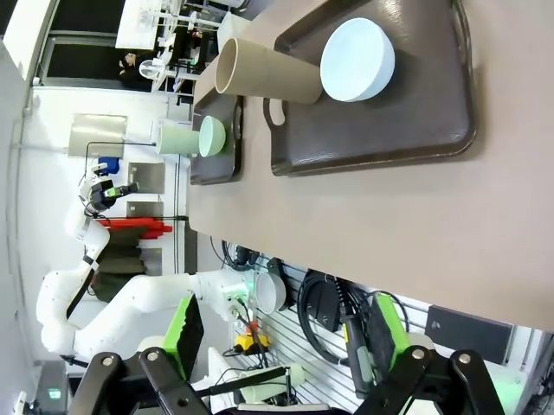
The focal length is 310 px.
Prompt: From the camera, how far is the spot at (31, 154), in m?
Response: 3.06 m

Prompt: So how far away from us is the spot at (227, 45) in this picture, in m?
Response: 0.43 m

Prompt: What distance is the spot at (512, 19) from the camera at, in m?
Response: 0.22 m

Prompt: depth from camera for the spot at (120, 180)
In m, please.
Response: 3.74 m

